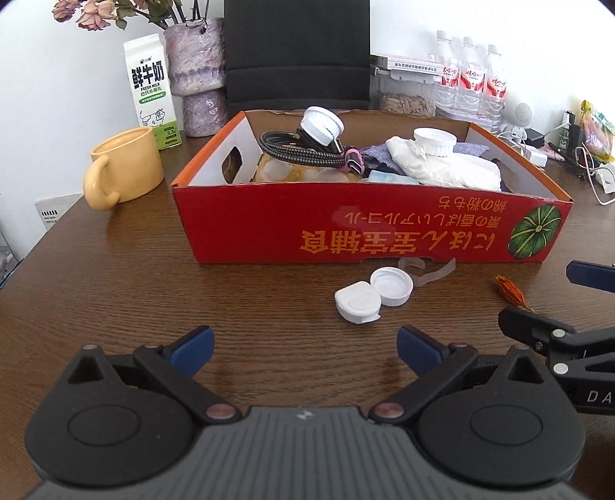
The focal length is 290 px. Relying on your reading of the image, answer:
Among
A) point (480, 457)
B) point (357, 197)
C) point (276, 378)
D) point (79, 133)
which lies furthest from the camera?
point (79, 133)

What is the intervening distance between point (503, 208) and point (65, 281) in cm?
38.9

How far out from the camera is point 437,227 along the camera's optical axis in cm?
18.8

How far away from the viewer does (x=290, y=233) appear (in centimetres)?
19.6

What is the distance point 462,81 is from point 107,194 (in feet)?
2.109

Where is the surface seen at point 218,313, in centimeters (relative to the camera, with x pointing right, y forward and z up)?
(-5.9, 18.5, -3.8)

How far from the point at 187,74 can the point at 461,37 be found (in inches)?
21.71

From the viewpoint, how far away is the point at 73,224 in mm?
290

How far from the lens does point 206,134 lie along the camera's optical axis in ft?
1.646

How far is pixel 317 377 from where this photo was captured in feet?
0.491

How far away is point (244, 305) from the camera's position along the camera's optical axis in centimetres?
19.0

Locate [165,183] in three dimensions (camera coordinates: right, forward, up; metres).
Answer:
(-0.191, 0.350, 0.100)

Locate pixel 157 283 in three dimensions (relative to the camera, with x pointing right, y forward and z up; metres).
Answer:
(-0.118, 0.208, -0.021)

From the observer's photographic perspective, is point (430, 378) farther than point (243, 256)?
No

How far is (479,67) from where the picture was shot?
1.346 feet

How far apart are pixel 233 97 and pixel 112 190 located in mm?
281

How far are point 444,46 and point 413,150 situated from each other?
413mm

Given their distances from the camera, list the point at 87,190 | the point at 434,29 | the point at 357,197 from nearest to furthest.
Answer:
the point at 357,197
the point at 87,190
the point at 434,29

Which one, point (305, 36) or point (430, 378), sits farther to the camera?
point (305, 36)

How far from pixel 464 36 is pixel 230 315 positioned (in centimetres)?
66.1

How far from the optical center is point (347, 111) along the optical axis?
0.338 m

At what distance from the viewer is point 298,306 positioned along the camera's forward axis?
0.620 ft

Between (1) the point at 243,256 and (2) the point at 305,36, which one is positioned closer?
(1) the point at 243,256
